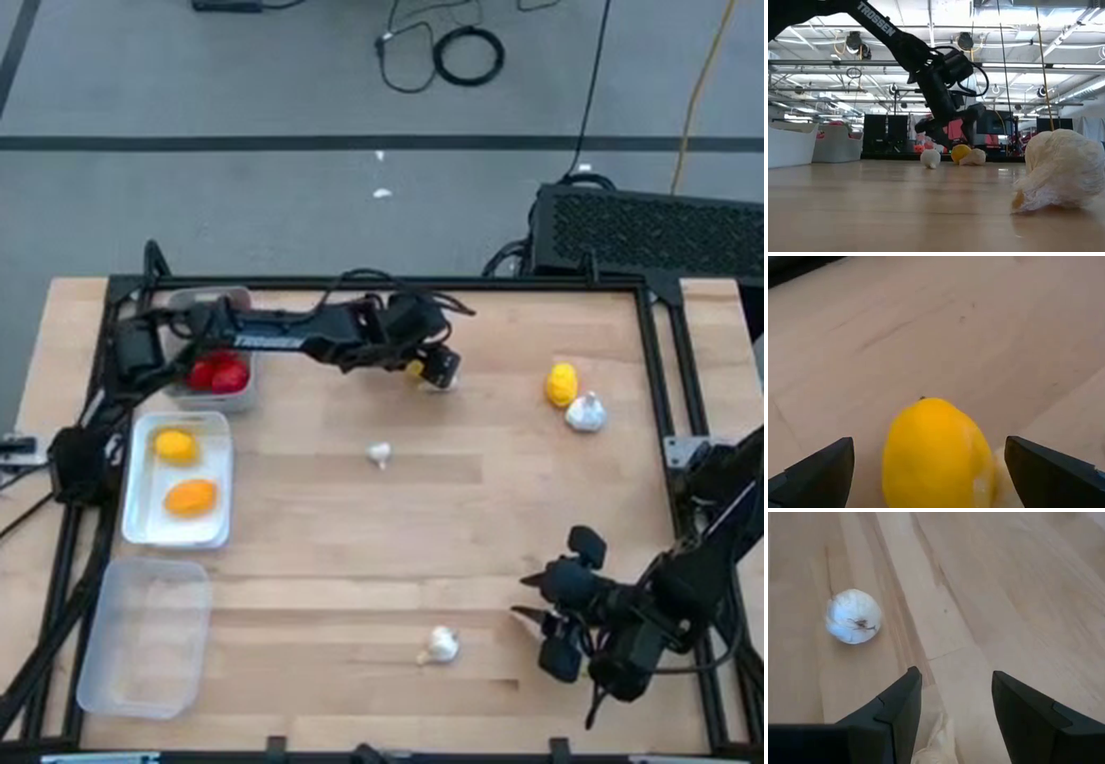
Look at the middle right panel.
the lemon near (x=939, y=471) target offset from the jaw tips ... Right 0.00 metres, down 0.00 metres, back 0.01 metres.
